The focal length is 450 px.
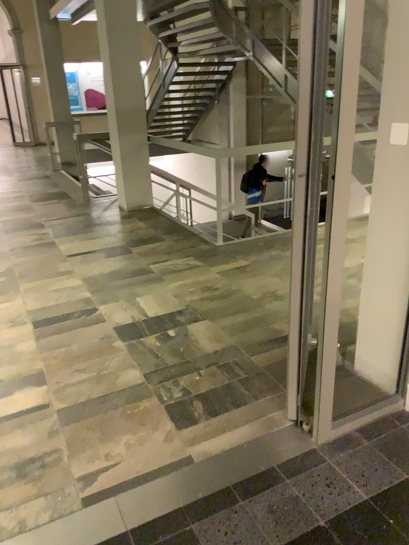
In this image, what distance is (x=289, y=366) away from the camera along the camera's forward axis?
1879 mm

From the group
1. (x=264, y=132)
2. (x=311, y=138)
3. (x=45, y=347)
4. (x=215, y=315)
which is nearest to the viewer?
(x=311, y=138)

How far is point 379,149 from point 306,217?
35 centimetres

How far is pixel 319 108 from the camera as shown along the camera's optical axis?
4.96 feet

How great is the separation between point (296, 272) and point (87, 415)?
3.89ft

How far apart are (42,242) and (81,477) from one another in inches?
128

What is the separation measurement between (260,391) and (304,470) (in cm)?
51

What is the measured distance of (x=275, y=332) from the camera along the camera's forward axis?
9.02 ft

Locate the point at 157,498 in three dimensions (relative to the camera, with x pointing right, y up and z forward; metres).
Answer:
(-0.17, -0.85, 1.66)

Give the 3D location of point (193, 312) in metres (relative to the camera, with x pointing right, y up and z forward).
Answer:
(-0.07, -0.31, 3.06)

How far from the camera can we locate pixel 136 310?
10.3 ft

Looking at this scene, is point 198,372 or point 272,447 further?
point 198,372

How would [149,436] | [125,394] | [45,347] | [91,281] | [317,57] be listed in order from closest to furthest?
1. [317,57]
2. [149,436]
3. [125,394]
4. [45,347]
5. [91,281]

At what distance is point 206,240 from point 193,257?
537 mm

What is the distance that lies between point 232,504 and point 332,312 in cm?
78

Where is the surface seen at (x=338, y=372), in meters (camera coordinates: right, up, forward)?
(0.70, -0.55, 2.32)

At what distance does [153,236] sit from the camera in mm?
4699

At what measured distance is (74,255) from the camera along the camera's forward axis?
13.8ft

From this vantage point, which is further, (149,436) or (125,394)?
(125,394)

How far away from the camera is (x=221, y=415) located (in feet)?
6.82

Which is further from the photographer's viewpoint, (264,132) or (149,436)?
(264,132)

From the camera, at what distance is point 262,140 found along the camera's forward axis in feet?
14.4

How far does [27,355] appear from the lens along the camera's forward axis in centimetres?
265
